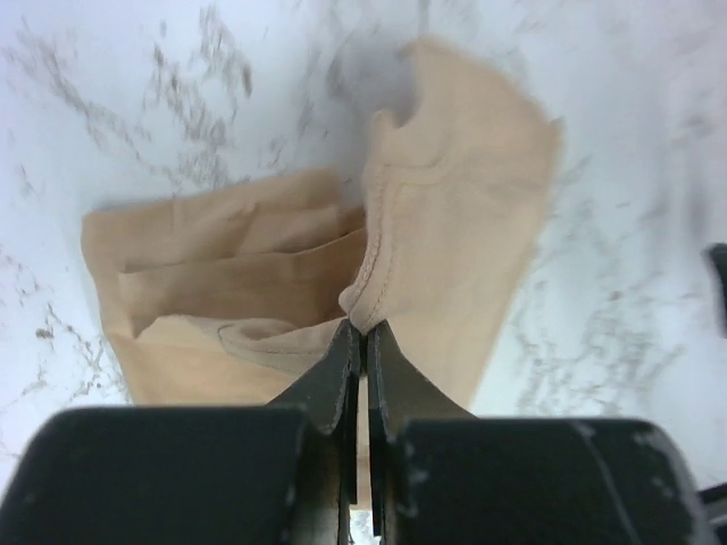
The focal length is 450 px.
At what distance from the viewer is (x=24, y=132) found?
28.0cm

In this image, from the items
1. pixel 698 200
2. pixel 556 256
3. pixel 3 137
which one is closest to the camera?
pixel 3 137

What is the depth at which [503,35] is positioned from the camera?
0.348m

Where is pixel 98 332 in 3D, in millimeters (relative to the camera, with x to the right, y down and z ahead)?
(-188, 40, 305)

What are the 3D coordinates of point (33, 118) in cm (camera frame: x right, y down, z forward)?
(-21.5, -9.9, 28.1)

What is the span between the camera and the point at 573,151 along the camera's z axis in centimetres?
37.5

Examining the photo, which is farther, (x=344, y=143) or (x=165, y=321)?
(x=344, y=143)

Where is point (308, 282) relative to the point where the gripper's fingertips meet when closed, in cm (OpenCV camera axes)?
(-4.2, -1.3, 17.0)

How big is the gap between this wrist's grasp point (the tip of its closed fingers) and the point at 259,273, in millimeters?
181

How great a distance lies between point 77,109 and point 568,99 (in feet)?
1.204

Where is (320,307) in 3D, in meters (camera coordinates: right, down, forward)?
(-0.035, 0.024, 0.323)

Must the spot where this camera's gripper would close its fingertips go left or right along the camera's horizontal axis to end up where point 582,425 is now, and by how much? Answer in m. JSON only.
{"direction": "right", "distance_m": 0.018}

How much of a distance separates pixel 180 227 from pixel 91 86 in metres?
0.105

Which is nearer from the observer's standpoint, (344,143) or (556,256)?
(344,143)

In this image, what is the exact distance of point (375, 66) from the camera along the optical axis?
32.8 centimetres

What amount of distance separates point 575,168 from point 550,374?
0.182 meters

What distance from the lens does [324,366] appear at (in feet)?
0.342

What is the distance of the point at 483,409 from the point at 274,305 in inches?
8.03

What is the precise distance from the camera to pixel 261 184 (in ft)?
1.035

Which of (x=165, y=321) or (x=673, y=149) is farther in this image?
(x=673, y=149)

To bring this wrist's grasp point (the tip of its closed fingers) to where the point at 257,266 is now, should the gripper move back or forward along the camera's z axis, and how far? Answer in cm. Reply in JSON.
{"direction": "forward", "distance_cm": 16.2}

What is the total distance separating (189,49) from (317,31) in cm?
8.9

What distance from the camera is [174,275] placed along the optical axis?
30.1 centimetres

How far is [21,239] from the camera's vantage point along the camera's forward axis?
287mm

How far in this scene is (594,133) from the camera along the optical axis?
1.240ft

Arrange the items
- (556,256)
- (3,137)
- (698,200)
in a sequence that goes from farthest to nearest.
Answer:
(698,200) > (556,256) > (3,137)

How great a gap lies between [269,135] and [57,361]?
21.4 centimetres
